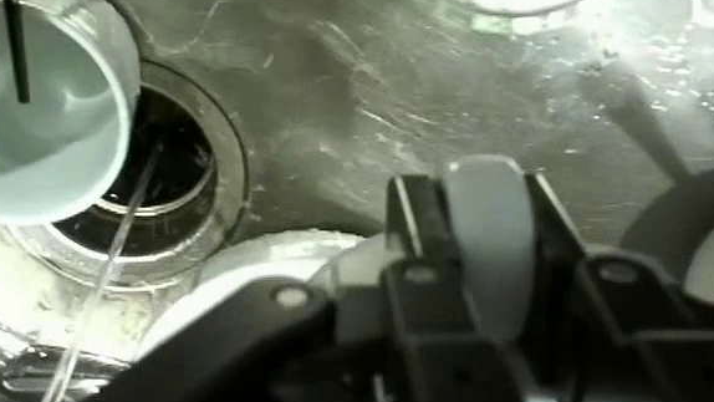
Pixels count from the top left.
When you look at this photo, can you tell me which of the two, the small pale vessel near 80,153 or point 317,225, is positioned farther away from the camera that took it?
point 317,225

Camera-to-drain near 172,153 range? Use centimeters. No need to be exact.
41

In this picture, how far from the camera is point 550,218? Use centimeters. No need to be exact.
15

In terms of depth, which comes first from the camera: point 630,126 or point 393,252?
point 393,252

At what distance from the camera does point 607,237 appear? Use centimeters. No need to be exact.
43

